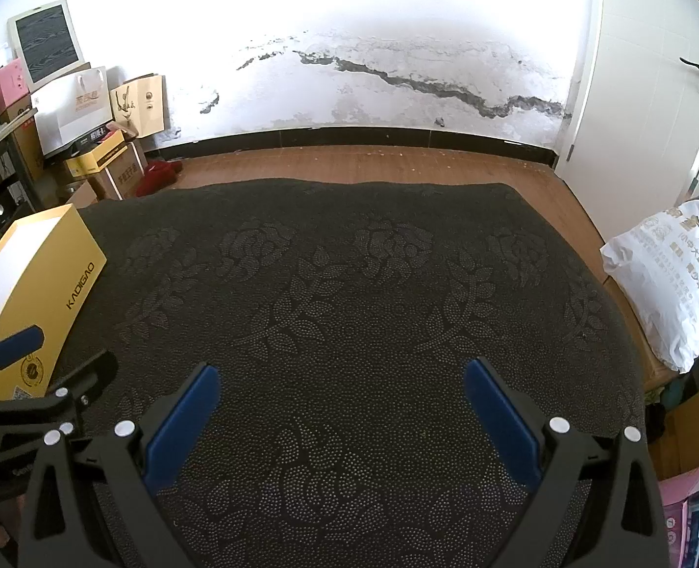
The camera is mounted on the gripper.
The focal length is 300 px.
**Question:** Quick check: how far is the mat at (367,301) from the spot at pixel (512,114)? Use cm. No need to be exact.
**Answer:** 162 cm

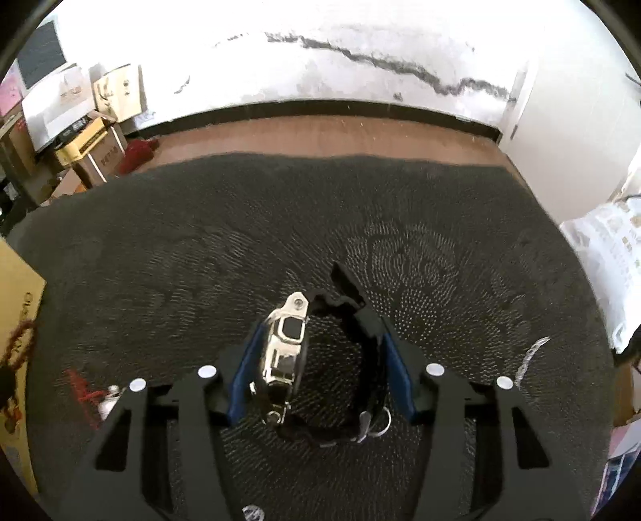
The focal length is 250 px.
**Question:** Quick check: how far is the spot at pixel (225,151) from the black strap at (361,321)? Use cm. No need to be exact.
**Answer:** 120 cm

